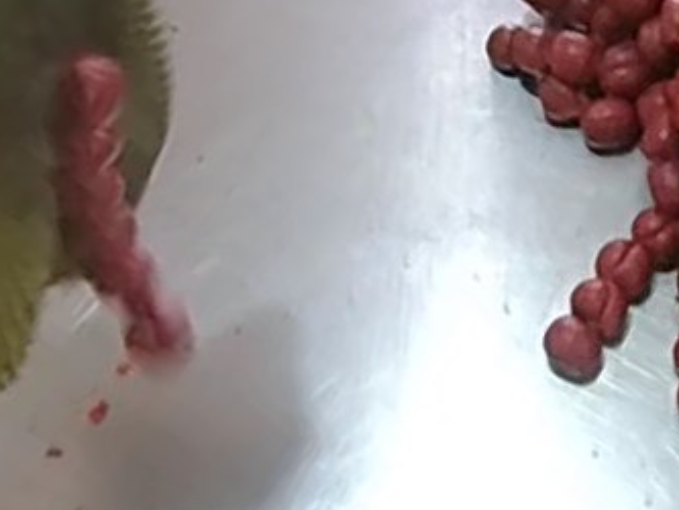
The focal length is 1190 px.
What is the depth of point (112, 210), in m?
0.543
